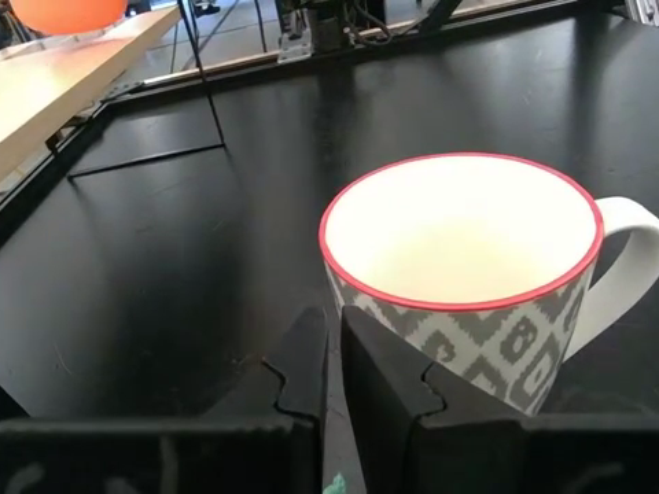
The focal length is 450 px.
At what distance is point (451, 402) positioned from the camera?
6.2cm

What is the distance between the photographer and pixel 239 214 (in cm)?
37.0

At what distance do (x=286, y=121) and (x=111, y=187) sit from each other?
0.687 feet

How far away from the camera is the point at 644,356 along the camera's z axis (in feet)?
0.67

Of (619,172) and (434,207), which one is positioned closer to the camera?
(434,207)

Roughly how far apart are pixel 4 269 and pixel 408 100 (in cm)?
43.6

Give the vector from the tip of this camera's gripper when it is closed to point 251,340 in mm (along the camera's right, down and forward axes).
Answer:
(-46, 34, 143)

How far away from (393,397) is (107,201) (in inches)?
17.60

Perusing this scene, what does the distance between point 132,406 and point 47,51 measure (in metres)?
0.33

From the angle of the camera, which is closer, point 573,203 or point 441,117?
point 573,203

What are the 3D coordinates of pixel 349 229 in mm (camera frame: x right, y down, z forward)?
(6, -6, 154)

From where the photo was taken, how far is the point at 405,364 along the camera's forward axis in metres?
0.07

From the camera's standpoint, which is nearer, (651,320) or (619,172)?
(651,320)

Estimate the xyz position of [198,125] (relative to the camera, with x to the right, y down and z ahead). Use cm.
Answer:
(-17.0, -15.7, 56.4)

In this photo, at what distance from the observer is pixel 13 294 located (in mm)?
338

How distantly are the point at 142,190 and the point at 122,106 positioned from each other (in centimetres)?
32.4

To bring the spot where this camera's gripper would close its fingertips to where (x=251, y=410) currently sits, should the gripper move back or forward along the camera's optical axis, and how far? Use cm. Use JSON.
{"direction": "back", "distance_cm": 5.2}

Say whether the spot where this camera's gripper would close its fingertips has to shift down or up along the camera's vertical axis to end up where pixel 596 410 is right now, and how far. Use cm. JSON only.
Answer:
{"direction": "down", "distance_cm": 4.7}

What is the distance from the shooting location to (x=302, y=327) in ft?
0.30

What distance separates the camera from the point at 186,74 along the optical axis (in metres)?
0.72

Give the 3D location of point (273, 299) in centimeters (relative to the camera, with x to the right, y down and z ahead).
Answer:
(-3.5, 3.3, 27.7)

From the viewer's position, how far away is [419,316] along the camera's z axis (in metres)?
0.11

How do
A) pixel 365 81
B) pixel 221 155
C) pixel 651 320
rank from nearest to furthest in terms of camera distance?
pixel 651 320, pixel 221 155, pixel 365 81

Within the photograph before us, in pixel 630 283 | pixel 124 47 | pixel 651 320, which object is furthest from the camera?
pixel 124 47

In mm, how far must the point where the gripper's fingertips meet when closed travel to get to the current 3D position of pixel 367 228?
56

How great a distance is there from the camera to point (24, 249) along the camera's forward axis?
394 mm

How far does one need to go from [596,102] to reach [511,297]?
1.250 ft
